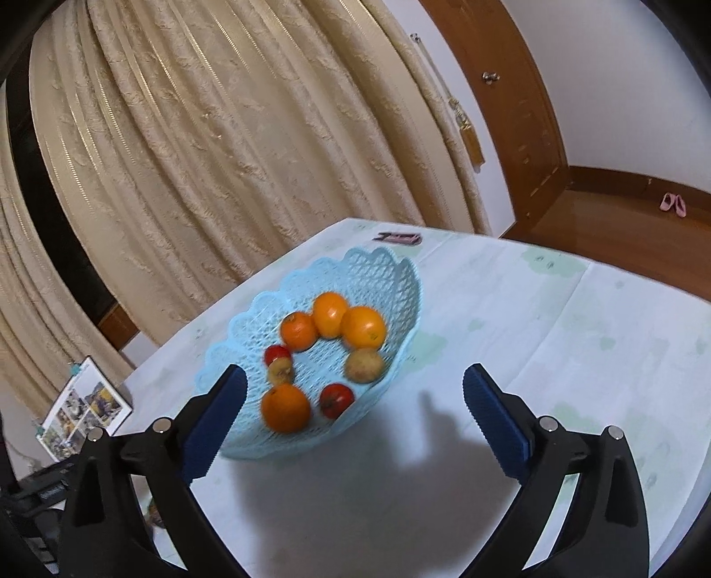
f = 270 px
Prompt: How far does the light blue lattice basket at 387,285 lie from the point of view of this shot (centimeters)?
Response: About 23.6 centimeters from the camera.

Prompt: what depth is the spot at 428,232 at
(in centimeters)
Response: I'd estimate 34.7 centimeters.

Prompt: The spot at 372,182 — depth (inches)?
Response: I'd estimate 31.3 inches.

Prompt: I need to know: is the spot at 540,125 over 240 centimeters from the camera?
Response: No

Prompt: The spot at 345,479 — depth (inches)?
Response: About 5.5 inches from the camera.

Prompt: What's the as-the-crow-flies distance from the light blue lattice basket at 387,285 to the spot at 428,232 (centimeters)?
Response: Estimated: 15.0 centimeters.

